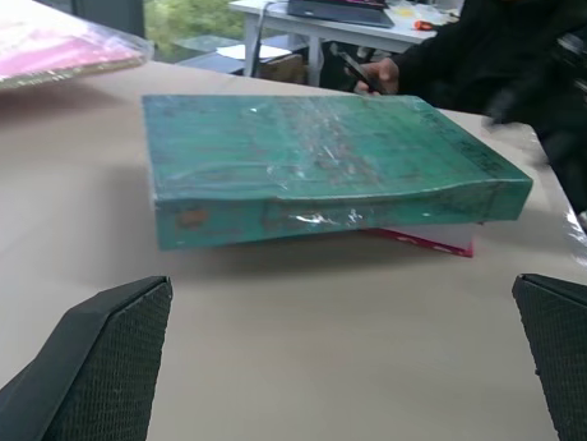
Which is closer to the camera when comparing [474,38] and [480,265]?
[480,265]

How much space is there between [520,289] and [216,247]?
8.36 inches

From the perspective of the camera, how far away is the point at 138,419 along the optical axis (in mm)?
79

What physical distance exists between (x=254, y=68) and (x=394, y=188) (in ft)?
3.187

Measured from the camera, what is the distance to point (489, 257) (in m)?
0.313

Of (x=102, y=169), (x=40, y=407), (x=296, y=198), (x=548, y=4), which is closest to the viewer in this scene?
(x=40, y=407)

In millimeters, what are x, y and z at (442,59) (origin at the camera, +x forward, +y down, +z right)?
(973, -306, 283)

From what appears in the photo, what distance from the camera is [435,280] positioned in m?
0.284

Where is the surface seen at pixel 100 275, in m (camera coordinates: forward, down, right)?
(0.263, 0.029, -0.101)

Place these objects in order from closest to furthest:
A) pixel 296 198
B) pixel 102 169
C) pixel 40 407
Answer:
pixel 40 407 < pixel 296 198 < pixel 102 169

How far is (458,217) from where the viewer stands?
12.04 inches

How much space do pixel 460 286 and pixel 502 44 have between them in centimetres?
80.0

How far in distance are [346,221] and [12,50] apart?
1.185 ft

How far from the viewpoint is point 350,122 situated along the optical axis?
37.9 cm

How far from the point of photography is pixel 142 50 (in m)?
0.502

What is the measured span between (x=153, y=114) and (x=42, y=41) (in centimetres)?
20.8

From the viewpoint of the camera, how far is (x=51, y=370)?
64mm

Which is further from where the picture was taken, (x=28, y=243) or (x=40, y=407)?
(x=28, y=243)

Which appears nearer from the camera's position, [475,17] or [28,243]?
[28,243]

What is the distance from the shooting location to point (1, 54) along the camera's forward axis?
0.444 m

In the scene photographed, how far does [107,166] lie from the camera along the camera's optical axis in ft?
1.243

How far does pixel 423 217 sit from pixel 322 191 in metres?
0.066

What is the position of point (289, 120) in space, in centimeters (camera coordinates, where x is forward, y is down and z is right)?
(36.9, -7.2, -0.3)
